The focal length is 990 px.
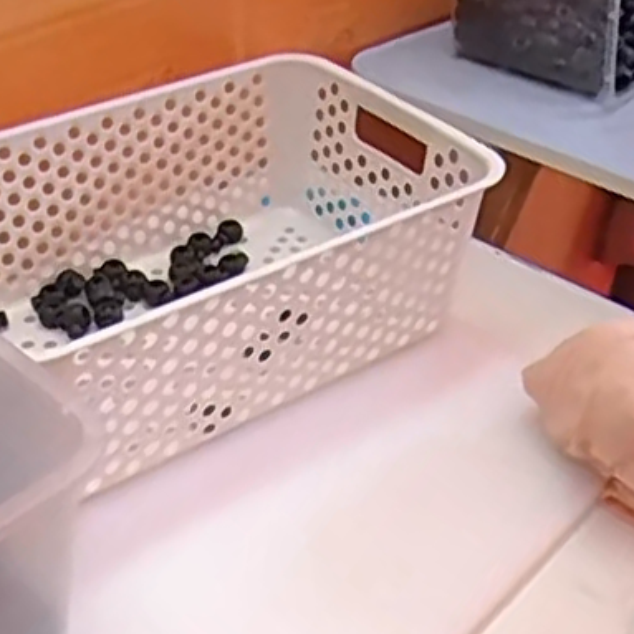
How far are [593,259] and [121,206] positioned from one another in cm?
101.9

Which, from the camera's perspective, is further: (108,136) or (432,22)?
(432,22)

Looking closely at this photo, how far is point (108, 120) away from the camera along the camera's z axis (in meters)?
0.609

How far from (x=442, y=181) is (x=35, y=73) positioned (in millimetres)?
296

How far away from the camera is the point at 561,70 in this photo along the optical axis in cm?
77.2

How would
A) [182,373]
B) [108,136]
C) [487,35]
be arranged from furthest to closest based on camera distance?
[487,35]
[108,136]
[182,373]

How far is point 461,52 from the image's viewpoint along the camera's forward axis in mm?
817

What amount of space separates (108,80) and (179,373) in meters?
0.346

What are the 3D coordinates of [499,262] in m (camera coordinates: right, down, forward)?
(0.129, -0.039, 0.709)

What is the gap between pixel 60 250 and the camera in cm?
62.7

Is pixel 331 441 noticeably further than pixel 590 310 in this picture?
No

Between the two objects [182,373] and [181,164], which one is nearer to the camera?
[182,373]

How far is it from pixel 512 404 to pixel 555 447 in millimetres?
46

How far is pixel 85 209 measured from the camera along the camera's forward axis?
628mm

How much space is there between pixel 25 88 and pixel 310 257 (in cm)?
30.3

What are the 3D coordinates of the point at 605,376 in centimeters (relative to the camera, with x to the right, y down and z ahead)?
(14.0, 2.9, 48.9)

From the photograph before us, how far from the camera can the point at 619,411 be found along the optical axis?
1.579 ft

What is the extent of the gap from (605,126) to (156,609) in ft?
1.557

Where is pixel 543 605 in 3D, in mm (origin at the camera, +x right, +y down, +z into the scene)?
(107, 137, 475)

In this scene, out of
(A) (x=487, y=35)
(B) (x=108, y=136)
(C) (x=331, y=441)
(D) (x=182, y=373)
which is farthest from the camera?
(A) (x=487, y=35)

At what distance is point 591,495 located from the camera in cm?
51.6

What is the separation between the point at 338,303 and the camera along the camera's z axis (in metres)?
0.529

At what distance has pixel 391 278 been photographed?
1.814 ft
